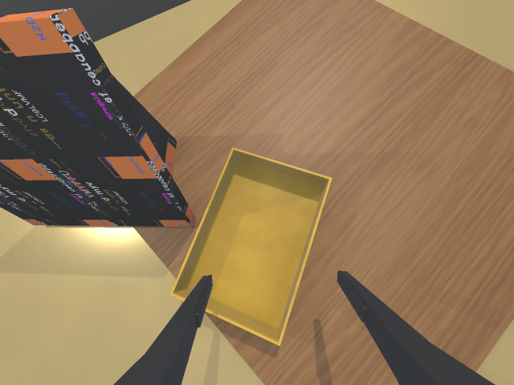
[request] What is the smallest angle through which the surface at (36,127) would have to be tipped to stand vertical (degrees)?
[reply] ~24 degrees
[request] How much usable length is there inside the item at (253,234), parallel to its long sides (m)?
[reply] ~0.126 m
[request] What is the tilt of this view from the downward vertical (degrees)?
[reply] ~15 degrees
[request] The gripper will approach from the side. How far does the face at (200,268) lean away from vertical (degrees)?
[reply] ~90 degrees
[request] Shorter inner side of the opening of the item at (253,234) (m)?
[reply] ~0.086 m
